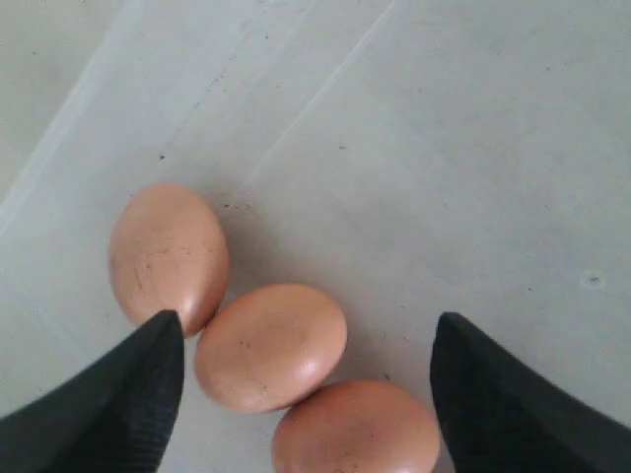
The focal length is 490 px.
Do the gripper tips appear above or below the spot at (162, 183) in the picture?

below

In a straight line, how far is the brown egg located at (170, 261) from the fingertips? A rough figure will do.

0.07m

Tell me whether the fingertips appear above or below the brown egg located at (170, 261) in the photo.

below

